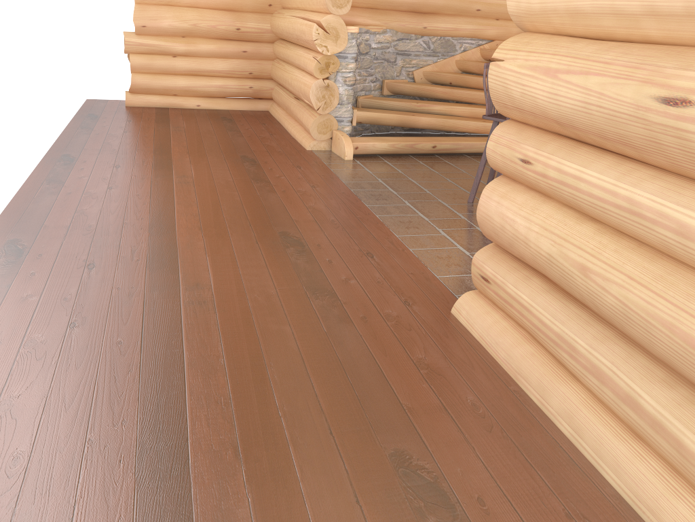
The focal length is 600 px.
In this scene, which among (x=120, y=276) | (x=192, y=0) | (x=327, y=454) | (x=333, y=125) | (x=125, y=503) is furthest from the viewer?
(x=192, y=0)

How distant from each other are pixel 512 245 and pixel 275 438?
1.57m

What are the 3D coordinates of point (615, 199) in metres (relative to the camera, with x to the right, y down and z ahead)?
(1.08, -0.25, 2.43)

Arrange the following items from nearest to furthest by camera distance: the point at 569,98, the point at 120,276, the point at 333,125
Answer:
the point at 569,98, the point at 120,276, the point at 333,125

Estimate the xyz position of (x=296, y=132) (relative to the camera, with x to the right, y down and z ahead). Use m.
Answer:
(-0.71, -1.77, 8.30)

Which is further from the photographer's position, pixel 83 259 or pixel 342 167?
pixel 342 167

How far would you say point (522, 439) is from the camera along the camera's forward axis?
2.62m

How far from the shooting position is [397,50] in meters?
8.80

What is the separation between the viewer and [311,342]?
3.25 meters

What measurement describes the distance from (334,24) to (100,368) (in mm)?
5478

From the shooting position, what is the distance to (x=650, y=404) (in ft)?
7.54

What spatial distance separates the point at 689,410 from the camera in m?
2.17

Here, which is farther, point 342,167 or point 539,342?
point 342,167

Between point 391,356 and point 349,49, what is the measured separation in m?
5.21

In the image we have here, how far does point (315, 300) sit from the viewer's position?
372 cm

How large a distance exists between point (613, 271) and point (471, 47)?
747 centimetres

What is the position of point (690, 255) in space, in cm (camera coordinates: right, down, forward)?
(121, -2, 212)

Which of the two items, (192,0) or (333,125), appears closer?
(333,125)

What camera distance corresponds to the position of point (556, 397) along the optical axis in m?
2.76

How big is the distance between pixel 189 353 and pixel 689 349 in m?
2.22

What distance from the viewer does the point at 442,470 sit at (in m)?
2.40

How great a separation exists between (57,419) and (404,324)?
186cm

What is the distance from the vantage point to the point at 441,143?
7768 mm
